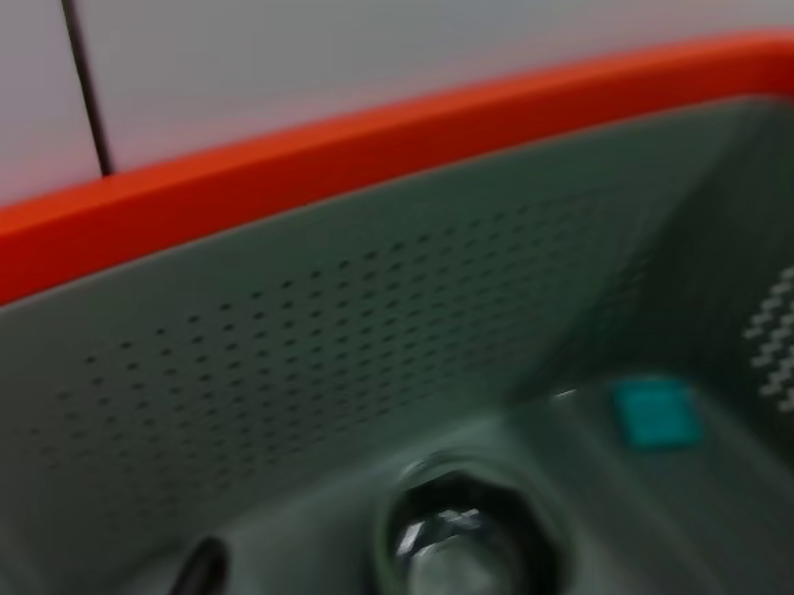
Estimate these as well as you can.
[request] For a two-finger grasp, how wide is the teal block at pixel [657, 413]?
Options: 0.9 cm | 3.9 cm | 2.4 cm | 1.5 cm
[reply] 3.9 cm
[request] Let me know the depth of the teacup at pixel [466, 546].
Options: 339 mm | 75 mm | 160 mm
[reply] 339 mm
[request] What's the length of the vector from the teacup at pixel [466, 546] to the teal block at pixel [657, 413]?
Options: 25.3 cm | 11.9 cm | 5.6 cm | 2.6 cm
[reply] 11.9 cm
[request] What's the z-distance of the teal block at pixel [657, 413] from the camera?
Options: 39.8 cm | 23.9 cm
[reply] 39.8 cm
